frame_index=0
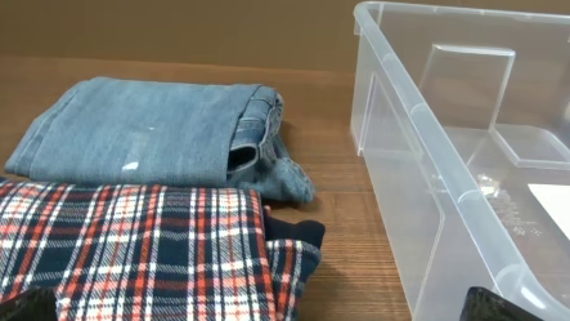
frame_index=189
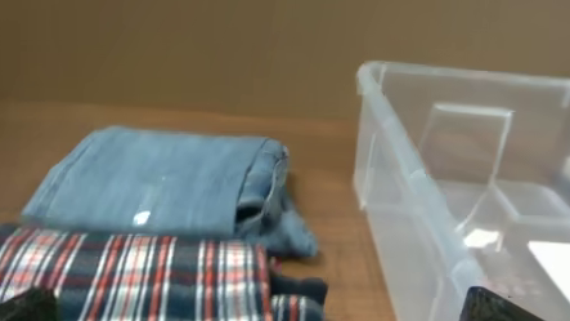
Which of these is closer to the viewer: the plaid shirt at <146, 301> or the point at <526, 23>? plaid shirt at <146, 301>
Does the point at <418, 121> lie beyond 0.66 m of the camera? no
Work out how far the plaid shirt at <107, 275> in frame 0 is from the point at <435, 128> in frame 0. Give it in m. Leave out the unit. 0.205
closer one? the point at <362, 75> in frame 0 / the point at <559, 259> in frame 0 point at <559, 259> in frame 0
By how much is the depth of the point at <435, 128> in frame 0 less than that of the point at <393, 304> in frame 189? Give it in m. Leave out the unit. 0.111
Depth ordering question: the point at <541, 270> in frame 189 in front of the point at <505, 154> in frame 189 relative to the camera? yes
